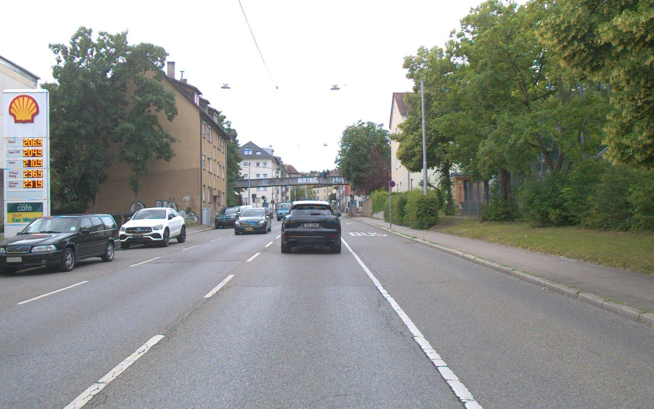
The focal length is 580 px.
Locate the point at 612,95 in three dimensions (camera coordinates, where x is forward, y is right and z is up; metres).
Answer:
(10.36, 5.14, 1.87)

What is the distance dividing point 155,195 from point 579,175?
39523 mm

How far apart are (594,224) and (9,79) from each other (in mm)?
32605

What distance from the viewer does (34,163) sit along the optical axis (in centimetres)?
2330

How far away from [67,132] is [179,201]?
1063 cm

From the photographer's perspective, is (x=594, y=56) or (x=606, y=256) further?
(x=606, y=256)

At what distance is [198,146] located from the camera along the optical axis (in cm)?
5194

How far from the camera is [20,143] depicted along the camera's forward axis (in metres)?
23.6

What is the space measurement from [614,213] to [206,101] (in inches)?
1849

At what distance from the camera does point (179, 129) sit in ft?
170

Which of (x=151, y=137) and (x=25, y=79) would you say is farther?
(x=151, y=137)

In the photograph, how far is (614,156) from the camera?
12.7 m

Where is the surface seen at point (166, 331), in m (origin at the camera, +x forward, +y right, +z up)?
(7.16, -1.98, -1.50)

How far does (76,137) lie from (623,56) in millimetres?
47958

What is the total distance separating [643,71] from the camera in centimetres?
937

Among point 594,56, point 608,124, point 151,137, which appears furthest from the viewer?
point 151,137

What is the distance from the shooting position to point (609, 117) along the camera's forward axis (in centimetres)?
1261

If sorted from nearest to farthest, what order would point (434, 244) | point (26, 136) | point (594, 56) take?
point (594, 56) → point (434, 244) → point (26, 136)

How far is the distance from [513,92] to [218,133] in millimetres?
40437

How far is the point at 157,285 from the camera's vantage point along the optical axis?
11.7m

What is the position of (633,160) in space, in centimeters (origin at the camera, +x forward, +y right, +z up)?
(1242, 662, 90)

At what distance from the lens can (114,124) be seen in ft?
159

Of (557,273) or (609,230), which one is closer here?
(557,273)
